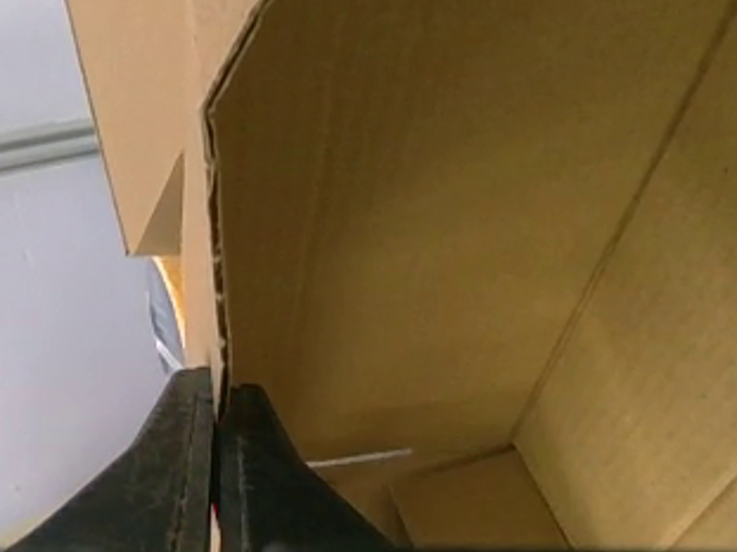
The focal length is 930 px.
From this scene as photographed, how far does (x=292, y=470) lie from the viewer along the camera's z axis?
10.4 centimetres

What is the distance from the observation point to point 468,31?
0.14 meters

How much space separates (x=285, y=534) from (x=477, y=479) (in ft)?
0.55

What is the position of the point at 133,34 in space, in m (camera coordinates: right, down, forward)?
(-0.081, -0.084, 0.314)

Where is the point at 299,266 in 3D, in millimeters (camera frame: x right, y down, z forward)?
(-12, -2, 164)

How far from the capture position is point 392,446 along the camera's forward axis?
0.23 m

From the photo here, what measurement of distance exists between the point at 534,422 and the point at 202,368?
0.12m

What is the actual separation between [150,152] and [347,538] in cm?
27.0

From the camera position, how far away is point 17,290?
2.613 ft

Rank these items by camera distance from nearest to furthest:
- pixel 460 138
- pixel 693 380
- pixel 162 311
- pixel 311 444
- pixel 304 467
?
1. pixel 304 467
2. pixel 460 138
3. pixel 693 380
4. pixel 311 444
5. pixel 162 311

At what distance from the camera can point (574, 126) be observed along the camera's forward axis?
0.16m

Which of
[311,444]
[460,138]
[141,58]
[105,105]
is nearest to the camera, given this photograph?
[460,138]

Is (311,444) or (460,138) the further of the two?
(311,444)

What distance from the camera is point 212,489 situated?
99 millimetres

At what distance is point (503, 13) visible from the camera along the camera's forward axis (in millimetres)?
135

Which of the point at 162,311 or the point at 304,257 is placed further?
the point at 162,311

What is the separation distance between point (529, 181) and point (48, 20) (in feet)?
1.95

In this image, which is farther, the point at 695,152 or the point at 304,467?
the point at 695,152

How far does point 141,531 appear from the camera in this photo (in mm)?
83

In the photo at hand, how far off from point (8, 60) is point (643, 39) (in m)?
0.66

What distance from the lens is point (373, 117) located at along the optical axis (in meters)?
0.14

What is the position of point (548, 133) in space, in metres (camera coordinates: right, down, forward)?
(0.029, -0.024, 0.161)
